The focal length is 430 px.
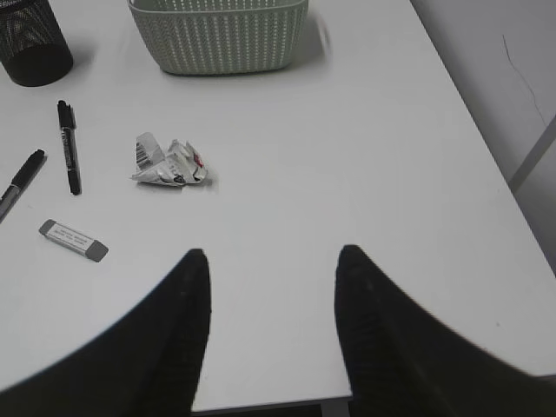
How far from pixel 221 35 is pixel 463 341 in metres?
0.441

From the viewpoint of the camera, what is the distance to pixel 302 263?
360 millimetres

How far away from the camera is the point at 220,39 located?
46.5cm

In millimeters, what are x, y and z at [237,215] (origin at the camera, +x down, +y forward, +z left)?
(21, 389, 38)

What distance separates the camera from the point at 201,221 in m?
0.385

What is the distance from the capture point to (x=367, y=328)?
91 mm

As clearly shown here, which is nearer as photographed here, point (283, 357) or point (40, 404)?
point (40, 404)

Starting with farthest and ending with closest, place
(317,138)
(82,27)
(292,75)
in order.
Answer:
(82,27) > (292,75) > (317,138)

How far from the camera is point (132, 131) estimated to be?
0.454m

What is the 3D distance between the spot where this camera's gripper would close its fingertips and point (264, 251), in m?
0.247

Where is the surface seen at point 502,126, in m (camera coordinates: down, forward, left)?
(-0.071, 0.459, -0.238)

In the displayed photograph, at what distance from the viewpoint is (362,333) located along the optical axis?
0.310ft

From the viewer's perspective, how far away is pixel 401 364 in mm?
69

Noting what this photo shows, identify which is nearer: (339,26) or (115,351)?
(115,351)

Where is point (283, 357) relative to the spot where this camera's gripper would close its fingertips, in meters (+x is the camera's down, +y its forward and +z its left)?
(0.096, 0.193, -0.004)

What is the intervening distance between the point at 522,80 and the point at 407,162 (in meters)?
0.145

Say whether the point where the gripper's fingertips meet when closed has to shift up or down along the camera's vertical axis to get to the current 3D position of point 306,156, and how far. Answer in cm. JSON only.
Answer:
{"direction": "up", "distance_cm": 6.2}

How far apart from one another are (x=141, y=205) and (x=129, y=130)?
103 millimetres

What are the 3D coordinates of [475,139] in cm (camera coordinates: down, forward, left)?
(-5.5, 44.8, -20.5)

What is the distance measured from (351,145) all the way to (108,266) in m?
0.258

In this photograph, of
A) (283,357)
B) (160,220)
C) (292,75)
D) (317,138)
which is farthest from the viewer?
(292,75)

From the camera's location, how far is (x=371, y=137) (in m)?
0.449

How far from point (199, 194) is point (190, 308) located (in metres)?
0.315

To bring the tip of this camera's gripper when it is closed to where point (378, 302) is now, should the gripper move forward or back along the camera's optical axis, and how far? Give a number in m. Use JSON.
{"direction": "back", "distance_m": 0.033}

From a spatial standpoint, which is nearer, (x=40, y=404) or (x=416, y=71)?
(x=40, y=404)

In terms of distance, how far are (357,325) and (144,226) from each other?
1.035 feet

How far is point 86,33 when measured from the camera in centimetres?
56.3
